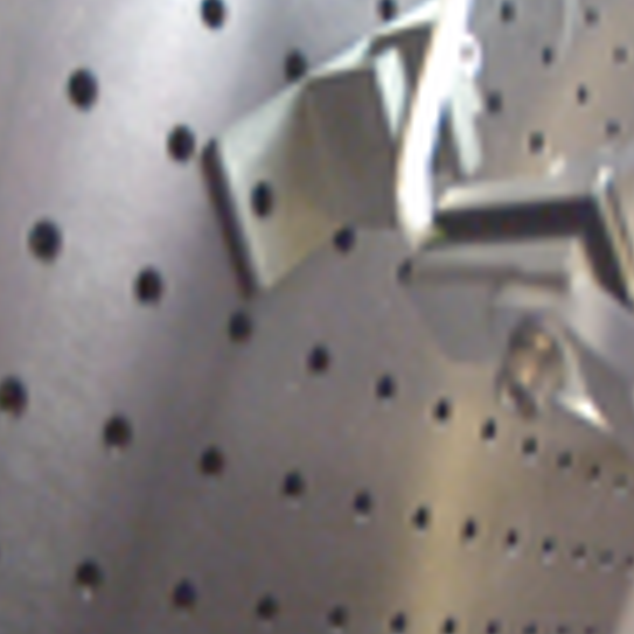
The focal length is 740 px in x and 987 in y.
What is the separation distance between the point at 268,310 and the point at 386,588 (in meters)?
0.076

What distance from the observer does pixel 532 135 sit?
242 millimetres

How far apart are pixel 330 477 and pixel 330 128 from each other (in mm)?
68

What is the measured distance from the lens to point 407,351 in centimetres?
20.6

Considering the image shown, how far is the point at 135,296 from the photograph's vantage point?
0.536 feet

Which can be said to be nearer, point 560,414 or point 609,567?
point 560,414

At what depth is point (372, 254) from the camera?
0.639ft

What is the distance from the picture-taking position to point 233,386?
6.70 inches

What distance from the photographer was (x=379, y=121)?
160mm

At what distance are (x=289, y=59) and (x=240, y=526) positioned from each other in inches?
3.45

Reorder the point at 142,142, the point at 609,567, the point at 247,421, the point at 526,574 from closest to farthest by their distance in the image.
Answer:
the point at 142,142, the point at 247,421, the point at 526,574, the point at 609,567

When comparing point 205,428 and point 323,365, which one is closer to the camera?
point 205,428

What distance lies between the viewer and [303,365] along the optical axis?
0.183 m

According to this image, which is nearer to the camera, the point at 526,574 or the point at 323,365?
the point at 323,365

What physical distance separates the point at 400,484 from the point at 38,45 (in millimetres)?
132

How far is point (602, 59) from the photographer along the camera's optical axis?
266 mm

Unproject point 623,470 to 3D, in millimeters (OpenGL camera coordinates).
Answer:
(133, -51, -297)

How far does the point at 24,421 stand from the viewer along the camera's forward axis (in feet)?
0.456

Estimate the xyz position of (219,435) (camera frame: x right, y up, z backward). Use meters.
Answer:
(-0.023, -0.021, -0.169)

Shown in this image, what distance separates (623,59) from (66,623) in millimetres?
260

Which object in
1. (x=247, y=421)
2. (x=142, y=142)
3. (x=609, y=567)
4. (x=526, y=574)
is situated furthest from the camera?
(x=609, y=567)

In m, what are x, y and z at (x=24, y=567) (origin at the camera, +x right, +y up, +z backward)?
(-0.060, -0.040, -0.140)

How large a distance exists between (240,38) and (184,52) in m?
0.015
